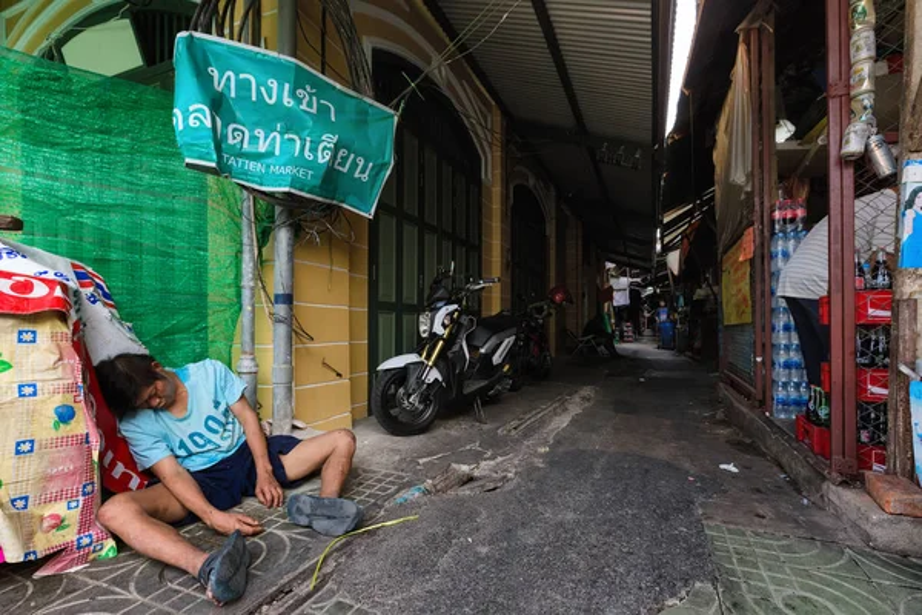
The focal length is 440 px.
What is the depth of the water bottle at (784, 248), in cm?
334.2
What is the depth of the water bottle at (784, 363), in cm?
330.3
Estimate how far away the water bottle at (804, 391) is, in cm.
327.5
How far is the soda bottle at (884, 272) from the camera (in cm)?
228.3
